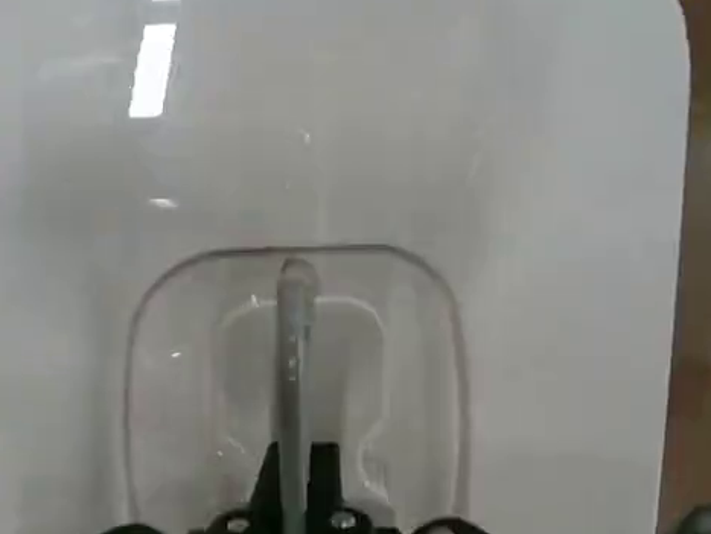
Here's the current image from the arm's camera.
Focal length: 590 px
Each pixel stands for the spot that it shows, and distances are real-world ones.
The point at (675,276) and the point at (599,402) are 4.3 cm apart.
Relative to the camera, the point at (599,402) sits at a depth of 17.3 cm.
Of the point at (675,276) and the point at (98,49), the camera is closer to the point at (98,49).
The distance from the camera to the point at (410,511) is 17.5 cm.
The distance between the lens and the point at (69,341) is 14.9 cm.
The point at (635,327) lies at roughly 17.3 cm from the camera.
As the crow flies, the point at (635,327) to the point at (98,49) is 16.2 cm.
